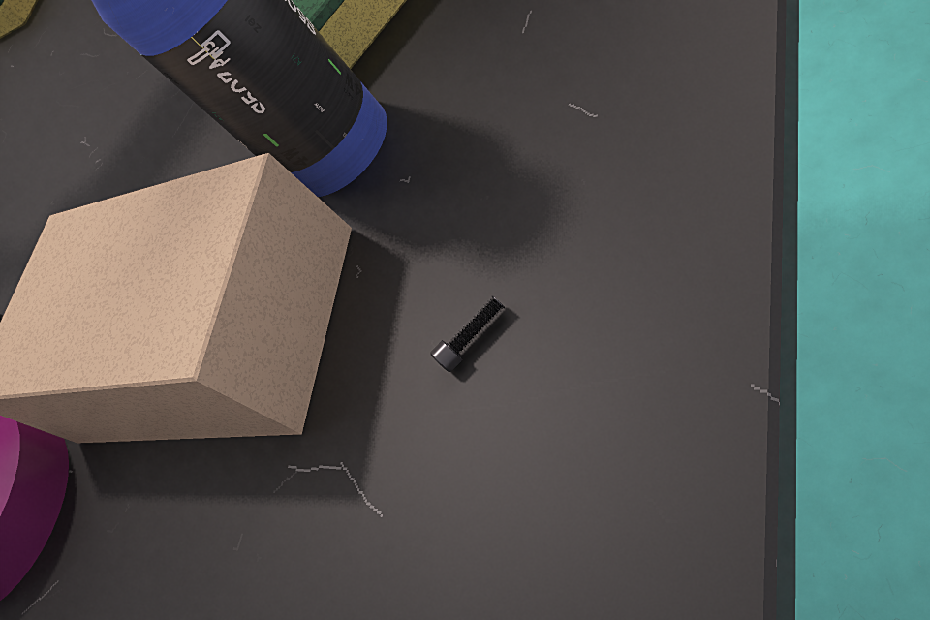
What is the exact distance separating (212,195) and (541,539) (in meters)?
0.138

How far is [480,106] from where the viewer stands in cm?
24.8

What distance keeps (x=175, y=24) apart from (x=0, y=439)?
0.527ft

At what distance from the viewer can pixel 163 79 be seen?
14.90 inches

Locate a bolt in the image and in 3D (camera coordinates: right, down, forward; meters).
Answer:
(467,334), at (0.001, 0.007, 0.200)

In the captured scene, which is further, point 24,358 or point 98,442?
point 98,442

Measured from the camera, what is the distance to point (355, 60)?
0.968 feet

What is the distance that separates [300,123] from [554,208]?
9.0 cm

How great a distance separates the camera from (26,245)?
367 millimetres

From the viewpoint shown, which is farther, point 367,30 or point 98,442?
point 367,30

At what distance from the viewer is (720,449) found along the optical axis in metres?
0.159

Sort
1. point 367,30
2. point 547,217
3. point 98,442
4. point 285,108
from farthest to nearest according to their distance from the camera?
point 367,30 → point 98,442 → point 285,108 → point 547,217

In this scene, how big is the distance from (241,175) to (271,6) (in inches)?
2.03

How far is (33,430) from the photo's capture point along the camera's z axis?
26.5 centimetres

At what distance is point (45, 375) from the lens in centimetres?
22.1

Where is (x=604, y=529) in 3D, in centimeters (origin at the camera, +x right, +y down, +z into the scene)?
(3.1, 4.8, 16.3)

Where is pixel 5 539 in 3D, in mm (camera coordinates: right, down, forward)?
(-151, 75, 243)

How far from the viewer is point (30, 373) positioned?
0.741 feet
